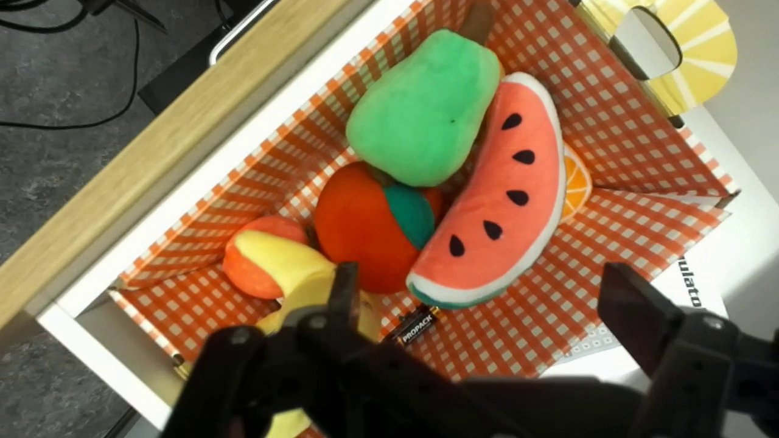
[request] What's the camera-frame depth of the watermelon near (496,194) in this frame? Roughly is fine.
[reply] 9 inches
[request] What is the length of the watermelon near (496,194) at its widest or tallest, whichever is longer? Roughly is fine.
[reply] 5 inches
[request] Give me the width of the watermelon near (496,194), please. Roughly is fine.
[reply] 2 inches
